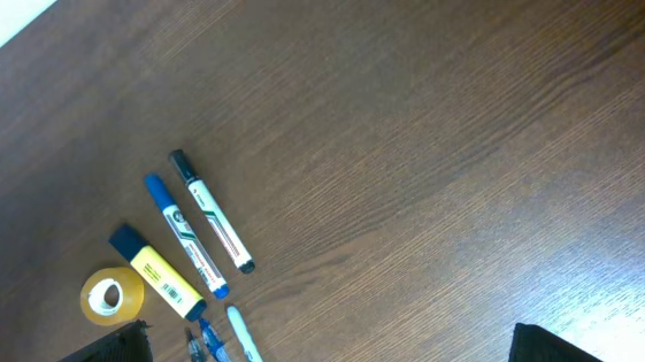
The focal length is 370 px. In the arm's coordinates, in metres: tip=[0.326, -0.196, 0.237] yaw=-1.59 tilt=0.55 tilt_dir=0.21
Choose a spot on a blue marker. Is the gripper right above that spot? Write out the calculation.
Blue marker: at (201, 260)
Spot straight below the gripper: (372, 272)
Gap right in the image ~ -0.158 m
Gap up in the image ~ 0.009 m
Image right, in the arm's axes = (cos(yaw), sin(yaw)) = (cos(-1.59), sin(-1.59)) = (-0.019, -1.000)
Image up, in the arm's axes = (-sin(yaw), cos(yaw)) = (1.000, -0.019)
Move = gap right * image right + gap up * image up = -0.158 * (-0.019, -1.000) + 0.009 * (1.000, -0.019) = (0.012, 0.158) m
Target = tip + move = (0.326, -0.196) + (0.012, 0.158) = (0.338, -0.038) m
Length of the move = sqrt(0.012**2 + 0.158**2) = 0.158 m
Lined up (within 0.02 m)? 0.158 >= 0.02, so no
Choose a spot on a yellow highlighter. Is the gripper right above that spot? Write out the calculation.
Yellow highlighter: at (173, 287)
Spot straight below the gripper: (372, 272)
Gap right in the image ~ -0.186 m
Gap up in the image ~ -0.017 m
Image right, in the arm's axes = (cos(yaw), sin(yaw)) = (cos(-1.59), sin(-1.59)) = (-0.019, -1.000)
Image up, in the arm's axes = (-sin(yaw), cos(yaw)) = (1.000, -0.019)
Move = gap right * image right + gap up * image up = -0.186 * (-0.019, -1.000) + (-0.017) * (1.000, -0.019) = (-0.013, 0.186) m
Target = tip + move = (0.326, -0.196) + (-0.013, 0.186) = (0.313, -0.010) m
Length of the move = sqrt((-0.013)**2 + 0.186**2) = 0.186 m
Lined up (within 0.02 m)? 0.186 >= 0.02, so no
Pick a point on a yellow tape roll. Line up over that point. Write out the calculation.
Yellow tape roll: at (120, 277)
Spot straight below the gripper: (372, 272)
Gap right in the image ~ -0.240 m
Gap up in the image ~ -0.009 m
Image right, in the arm's axes = (cos(yaw), sin(yaw)) = (cos(-1.59), sin(-1.59)) = (-0.019, -1.000)
Image up, in the arm's axes = (-sin(yaw), cos(yaw)) = (1.000, -0.019)
Move = gap right * image right + gap up * image up = -0.240 * (-0.019, -1.000) + (-0.009) * (1.000, -0.019) = (-0.004, 0.240) m
Target = tip + move = (0.326, -0.196) + (-0.004, 0.240) = (0.322, 0.044) m
Length of the move = sqrt((-0.004)**2 + 0.240**2) = 0.240 m
Lined up already (within 0.02 m)? 0.240 >= 0.02, so no
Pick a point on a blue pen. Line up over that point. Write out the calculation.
Blue pen: at (214, 345)
Spot straight below the gripper: (372, 272)
Gap right in the image ~ -0.148 m
Gap up in the image ~ -0.070 m
Image right, in the arm's axes = (cos(yaw), sin(yaw)) = (cos(-1.59), sin(-1.59)) = (-0.019, -1.000)
Image up, in the arm's axes = (-sin(yaw), cos(yaw)) = (1.000, -0.019)
Move = gap right * image right + gap up * image up = -0.148 * (-0.019, -1.000) + (-0.070) * (1.000, -0.019) = (-0.067, 0.149) m
Target = tip + move = (0.326, -0.196) + (-0.067, 0.149) = (0.259, -0.047) m
Length of the move = sqrt((-0.067)**2 + 0.149**2) = 0.163 m
Lined up already (within 0.02 m)? 0.163 >= 0.02, so no
